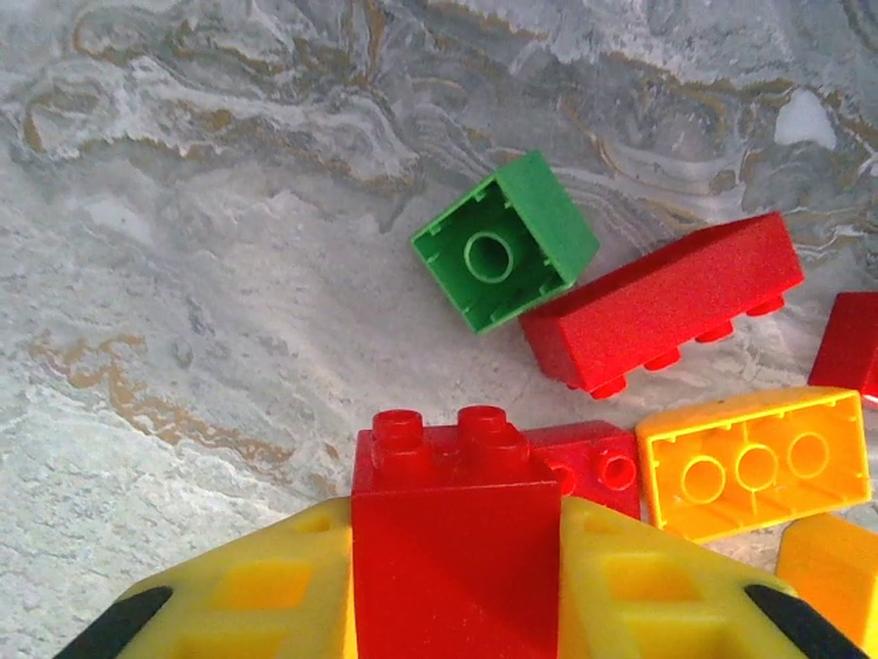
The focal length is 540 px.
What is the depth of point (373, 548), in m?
0.081
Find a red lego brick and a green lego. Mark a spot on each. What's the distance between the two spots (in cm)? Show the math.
Red lego brick: at (681, 294), depth: about 12.8 cm
Green lego: at (513, 243), depth: about 13.1 cm
Difference across the image: about 4.1 cm
Depth difference = 13.1 - 12.8 = 0.3 cm
Straight-line distance = sqrt(difference across the image^2 + depth difference^2) = sqrt(4.1^2 + 0.3^2) = 4.1 cm
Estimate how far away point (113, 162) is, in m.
0.138
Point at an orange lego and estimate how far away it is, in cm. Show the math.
Location: (763, 459)
Edge pixels: (742, 395), (769, 524)
Apparent size = sqrt((769 - 742)^2 + (524 - 395)^2) = 132 px
Real size: about 3.5 cm
Depth = focal length * real size / apparent size = 540 * 3.5 / 132 = 14.3 cm
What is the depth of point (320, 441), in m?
0.148
